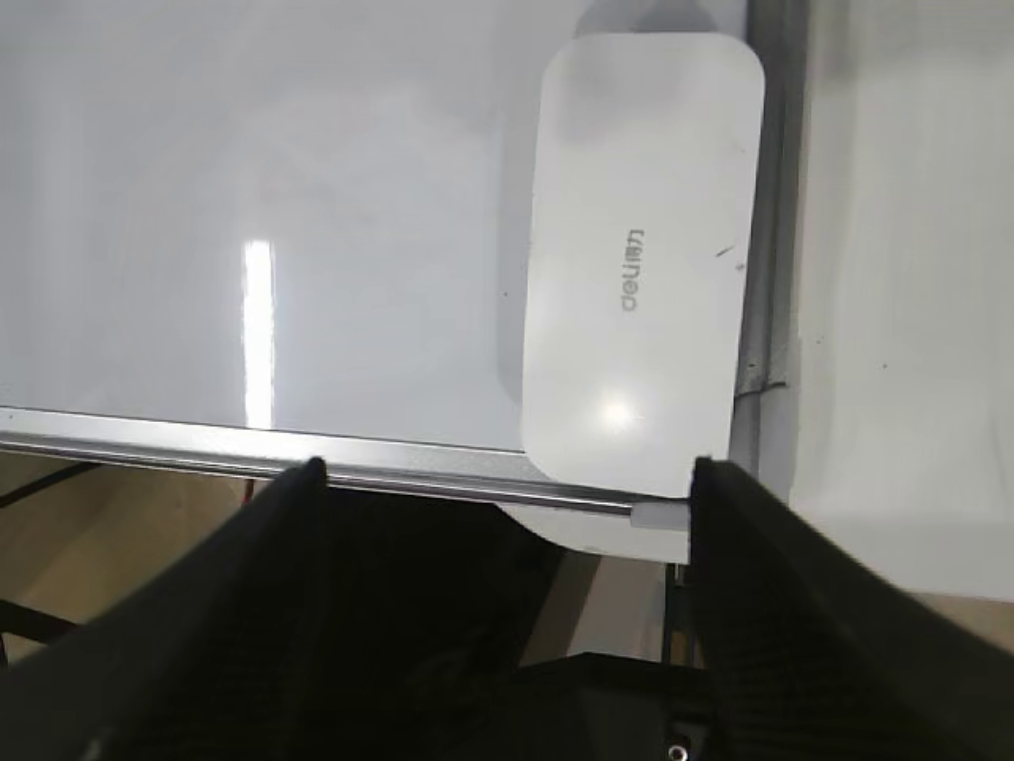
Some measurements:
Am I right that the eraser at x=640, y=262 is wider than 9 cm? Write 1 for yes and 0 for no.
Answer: 0
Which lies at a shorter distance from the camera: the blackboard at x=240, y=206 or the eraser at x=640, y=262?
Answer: the eraser
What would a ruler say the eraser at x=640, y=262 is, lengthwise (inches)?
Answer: 5.3 in
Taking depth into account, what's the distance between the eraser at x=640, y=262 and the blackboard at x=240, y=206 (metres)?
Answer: 0.158 m
